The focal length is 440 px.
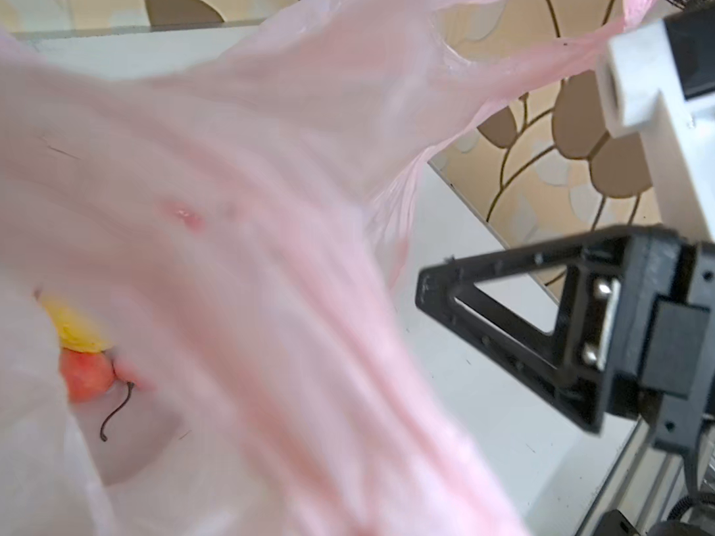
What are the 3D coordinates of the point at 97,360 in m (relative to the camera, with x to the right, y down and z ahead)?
(-0.174, 0.062, 0.345)

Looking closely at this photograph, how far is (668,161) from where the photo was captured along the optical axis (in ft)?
0.458

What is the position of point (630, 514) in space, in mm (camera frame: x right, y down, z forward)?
(271, 231, 379)

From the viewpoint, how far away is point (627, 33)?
0.476 feet

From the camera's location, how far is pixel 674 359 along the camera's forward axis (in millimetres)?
115

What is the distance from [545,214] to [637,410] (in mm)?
477

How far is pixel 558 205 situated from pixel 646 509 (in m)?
0.350

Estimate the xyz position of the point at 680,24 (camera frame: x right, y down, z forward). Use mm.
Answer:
(110, -78, 136)

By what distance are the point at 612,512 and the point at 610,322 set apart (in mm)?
358

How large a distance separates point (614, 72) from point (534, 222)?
18.31 inches

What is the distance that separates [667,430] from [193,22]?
2.334 feet

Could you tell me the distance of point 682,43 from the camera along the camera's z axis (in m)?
0.136

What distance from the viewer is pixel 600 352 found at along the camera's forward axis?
0.123 meters

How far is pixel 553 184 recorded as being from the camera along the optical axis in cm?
54.5

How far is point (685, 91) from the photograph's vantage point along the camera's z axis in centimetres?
13.5

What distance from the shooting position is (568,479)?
1.268 ft

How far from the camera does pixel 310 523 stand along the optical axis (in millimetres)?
123
